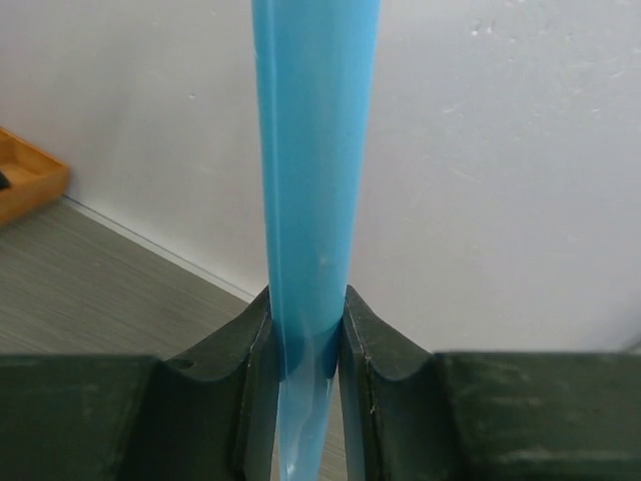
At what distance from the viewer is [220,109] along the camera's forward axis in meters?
0.501

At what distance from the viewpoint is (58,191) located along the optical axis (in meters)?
0.574

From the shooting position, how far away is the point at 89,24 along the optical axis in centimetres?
47.6

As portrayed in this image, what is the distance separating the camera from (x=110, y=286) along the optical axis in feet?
1.676

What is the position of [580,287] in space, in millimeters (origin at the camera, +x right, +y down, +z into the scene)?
(365, 58, 536)

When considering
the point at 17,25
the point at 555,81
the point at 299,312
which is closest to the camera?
the point at 299,312

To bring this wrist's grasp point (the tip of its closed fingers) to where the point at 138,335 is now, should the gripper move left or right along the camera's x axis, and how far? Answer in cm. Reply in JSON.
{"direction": "left", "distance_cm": 21.4}

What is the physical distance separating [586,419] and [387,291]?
574mm

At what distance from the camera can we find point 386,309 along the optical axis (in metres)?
0.613

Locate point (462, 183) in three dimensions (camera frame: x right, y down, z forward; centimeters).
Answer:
(18.5, -7.7, 49.4)

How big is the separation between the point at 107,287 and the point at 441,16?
509 millimetres

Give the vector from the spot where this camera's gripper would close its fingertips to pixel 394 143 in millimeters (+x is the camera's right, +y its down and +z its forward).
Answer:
(100, -143, 335)

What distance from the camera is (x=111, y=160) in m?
0.564

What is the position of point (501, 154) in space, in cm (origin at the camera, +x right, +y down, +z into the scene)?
(22.3, -10.8, 46.8)

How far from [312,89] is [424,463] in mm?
60

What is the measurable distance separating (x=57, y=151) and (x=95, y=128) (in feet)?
0.268

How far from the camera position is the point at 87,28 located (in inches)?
18.82

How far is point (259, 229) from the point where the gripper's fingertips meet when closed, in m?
0.441

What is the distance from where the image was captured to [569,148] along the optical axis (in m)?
0.451

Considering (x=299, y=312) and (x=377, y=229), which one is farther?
(x=377, y=229)

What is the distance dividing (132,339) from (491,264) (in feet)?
1.567

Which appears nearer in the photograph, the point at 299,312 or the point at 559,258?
the point at 299,312

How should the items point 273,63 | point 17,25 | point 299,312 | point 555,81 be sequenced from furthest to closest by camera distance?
point 17,25 > point 555,81 > point 299,312 > point 273,63

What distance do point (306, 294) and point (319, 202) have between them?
0.026m

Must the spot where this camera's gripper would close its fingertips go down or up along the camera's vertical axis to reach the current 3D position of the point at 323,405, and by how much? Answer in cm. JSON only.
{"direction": "down", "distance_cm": 3.2}

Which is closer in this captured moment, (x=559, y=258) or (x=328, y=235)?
(x=328, y=235)

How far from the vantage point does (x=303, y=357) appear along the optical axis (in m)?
0.109
